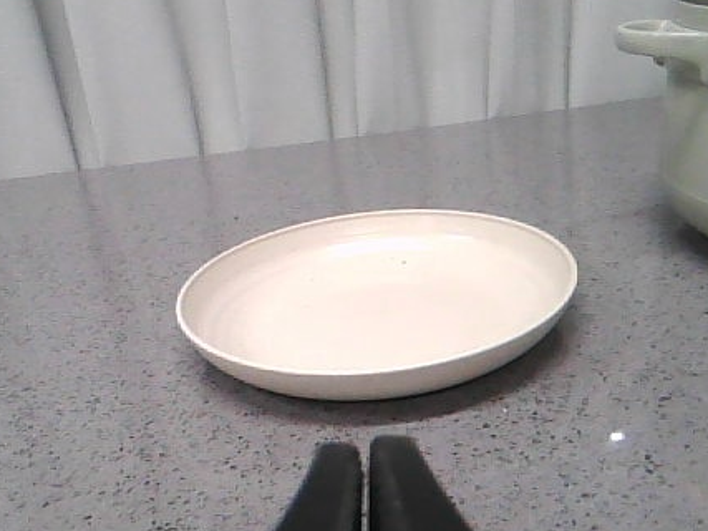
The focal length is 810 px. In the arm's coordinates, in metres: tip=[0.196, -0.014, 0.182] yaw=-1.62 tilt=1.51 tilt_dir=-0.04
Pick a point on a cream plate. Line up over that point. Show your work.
Cream plate: at (375, 301)
Where the gripper would land: below the picture
Error right in the picture ≈ 0.004 m
Error up in the picture ≈ 0.282 m
Picture right, in the arm's axes = (cos(yaw), sin(yaw)) = (cos(-1.62), sin(-1.62)) = (-0.049, -0.999)
Picture up, in the arm's axes = (-sin(yaw), cos(yaw)) = (0.999, -0.049)
Move = error right × picture right + error up × picture up = 0.004 × (-0.049, -0.999) + 0.282 × (0.999, -0.049) = (0.282, -0.018) m
New position = tip + move = (0.196, -0.014) + (0.282, -0.018) = (0.478, -0.032) m
Length of the move = √(0.282² + (-0.018)²) = 0.283 m
Lined up already (within 0.02 m)? 0.283 ≥ 0.02, so no
